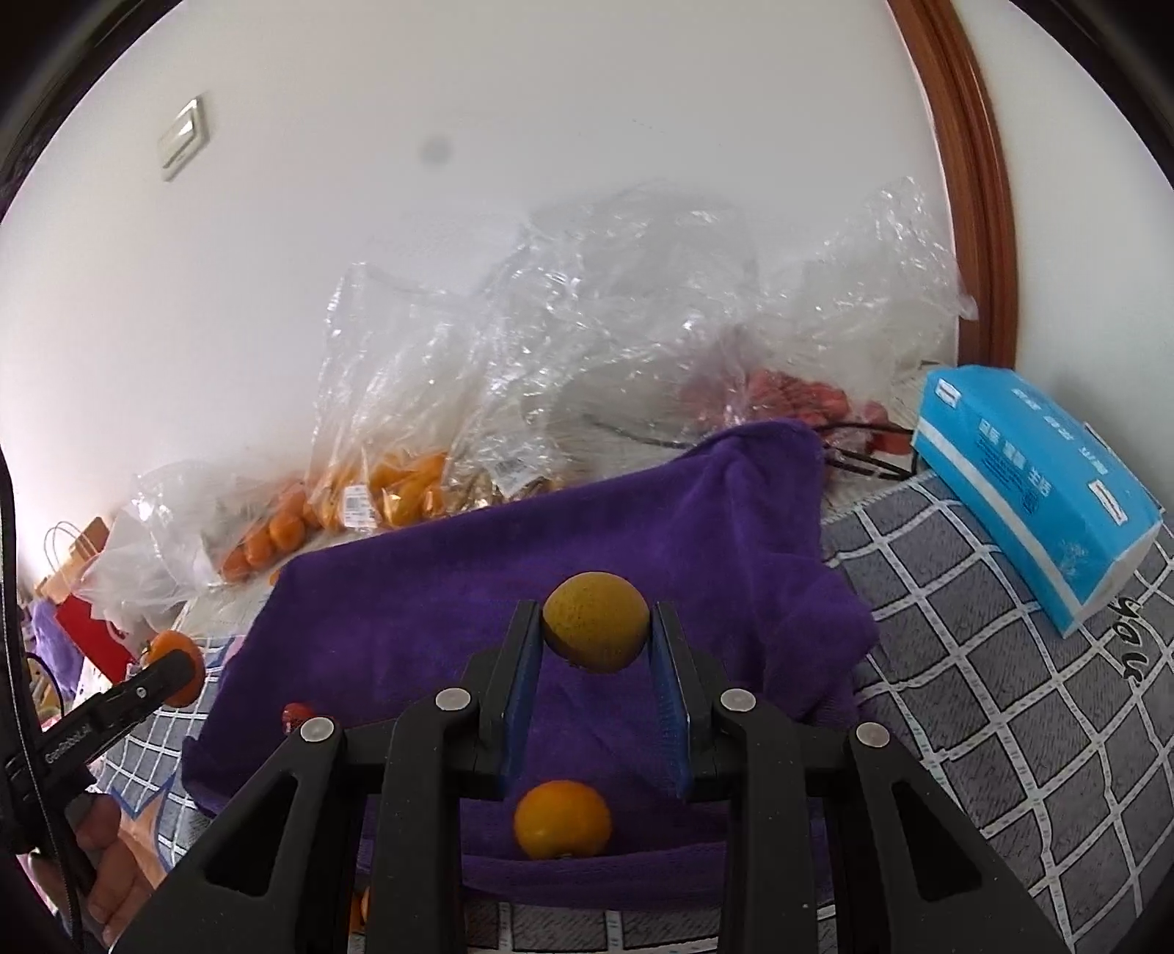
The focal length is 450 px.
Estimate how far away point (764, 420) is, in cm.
24.8
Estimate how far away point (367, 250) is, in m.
0.333
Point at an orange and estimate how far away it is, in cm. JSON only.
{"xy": [562, 819], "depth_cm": 12.0}
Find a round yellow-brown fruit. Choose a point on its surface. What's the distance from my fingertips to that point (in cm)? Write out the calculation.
Where the fingertips would meet: at (599, 625), depth ≈ 12.9 cm
Round yellow-brown fruit: at (596, 624), depth ≈ 10.7 cm
Forward = object depth - fingertip depth = 10.7 - 12.9 = -2.2 cm
Right of the fingertips ≈ -0.1 cm
Down from the fingertips ≈ -0.6 cm
Distance = √(forward² + right² + down²) = √((-2.2)² + (-0.1)² + (-0.6)²) = 2.3 cm
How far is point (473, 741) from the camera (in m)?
0.069
